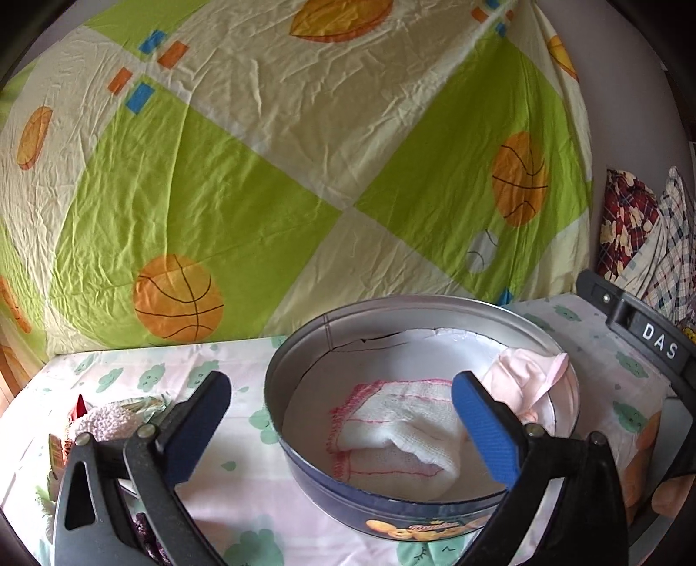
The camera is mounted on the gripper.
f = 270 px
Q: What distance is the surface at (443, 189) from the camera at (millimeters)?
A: About 336 millimeters from the camera.
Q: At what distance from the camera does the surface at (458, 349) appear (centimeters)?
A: It's about 30.3 centimeters away.
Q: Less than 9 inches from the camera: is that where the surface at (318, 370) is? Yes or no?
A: No
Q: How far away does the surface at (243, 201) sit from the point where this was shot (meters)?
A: The surface at (243, 201) sits about 0.281 meters away.
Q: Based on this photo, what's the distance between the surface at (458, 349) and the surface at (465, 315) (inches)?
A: Roughly 1.7 inches in a straight line.
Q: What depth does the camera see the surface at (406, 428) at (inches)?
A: 6.7 inches, roughly.
